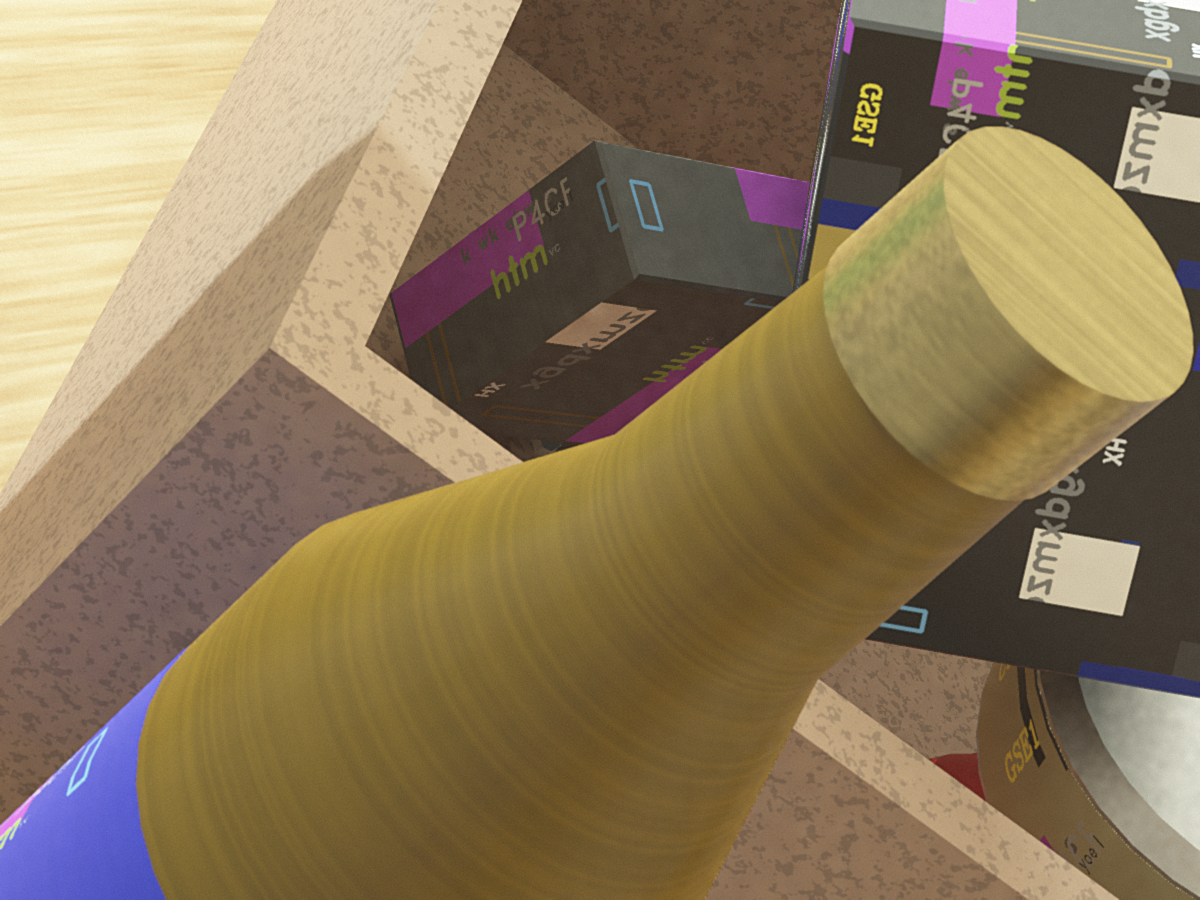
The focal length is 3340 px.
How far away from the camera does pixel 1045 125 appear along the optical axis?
0.424 meters

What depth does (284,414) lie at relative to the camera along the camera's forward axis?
40.7 centimetres

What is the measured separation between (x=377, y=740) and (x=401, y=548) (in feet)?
0.068

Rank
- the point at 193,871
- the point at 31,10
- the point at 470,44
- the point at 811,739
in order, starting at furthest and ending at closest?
the point at 31,10
the point at 470,44
the point at 811,739
the point at 193,871

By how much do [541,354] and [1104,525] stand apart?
13.4 cm

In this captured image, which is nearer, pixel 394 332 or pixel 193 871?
pixel 193 871

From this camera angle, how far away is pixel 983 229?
0.972ft

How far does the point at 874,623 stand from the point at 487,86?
35.1 centimetres

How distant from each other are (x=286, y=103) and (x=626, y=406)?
93 millimetres

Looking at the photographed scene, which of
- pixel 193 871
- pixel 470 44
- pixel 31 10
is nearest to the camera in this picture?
pixel 193 871

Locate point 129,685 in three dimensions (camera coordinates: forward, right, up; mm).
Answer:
(444, -62, -31)

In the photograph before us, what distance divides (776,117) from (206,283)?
8.37 inches

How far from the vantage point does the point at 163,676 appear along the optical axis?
368 mm

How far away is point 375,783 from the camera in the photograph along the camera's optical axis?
333 mm

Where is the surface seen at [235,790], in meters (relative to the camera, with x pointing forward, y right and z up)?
(0.342, -0.037, -0.035)

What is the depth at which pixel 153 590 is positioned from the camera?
1.415ft

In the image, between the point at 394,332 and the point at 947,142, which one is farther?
the point at 394,332

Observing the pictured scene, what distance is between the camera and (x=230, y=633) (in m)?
0.353

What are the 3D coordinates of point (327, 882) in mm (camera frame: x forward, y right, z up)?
(336, -27, -44)

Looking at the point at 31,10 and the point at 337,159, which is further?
the point at 31,10

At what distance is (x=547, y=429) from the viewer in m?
0.589

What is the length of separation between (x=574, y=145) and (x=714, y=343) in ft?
0.347

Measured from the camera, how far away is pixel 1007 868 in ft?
1.417
